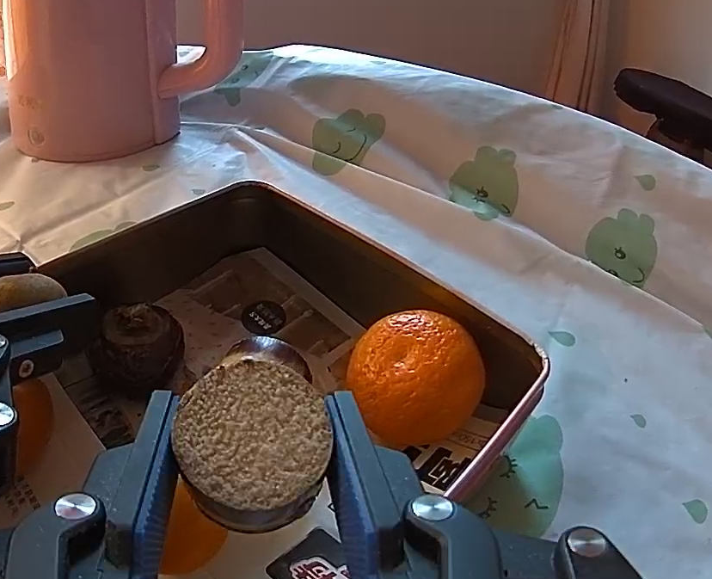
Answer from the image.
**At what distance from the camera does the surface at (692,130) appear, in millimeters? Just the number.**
1542

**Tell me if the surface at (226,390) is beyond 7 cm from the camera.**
Yes

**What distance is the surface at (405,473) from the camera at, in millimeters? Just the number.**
93

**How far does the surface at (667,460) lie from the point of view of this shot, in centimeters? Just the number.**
18.8

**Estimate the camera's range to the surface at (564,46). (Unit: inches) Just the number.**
76.4

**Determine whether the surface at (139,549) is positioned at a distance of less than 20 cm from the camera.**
Yes

